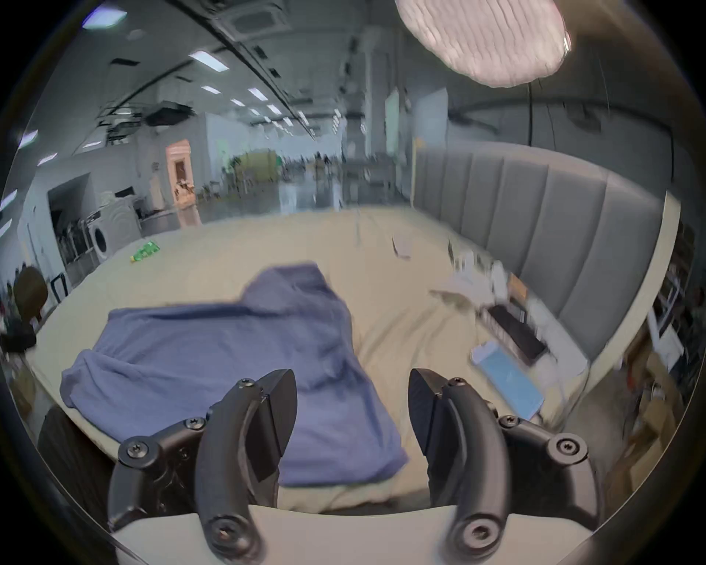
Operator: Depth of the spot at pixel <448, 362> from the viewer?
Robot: 11.7 in.
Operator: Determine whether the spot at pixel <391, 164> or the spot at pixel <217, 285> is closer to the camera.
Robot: The spot at pixel <217, 285>.
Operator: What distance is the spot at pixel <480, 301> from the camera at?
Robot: 15.9 in.
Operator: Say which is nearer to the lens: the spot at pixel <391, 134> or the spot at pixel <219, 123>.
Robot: The spot at pixel <391, 134>.
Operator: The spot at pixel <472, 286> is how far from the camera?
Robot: 17.5 in.
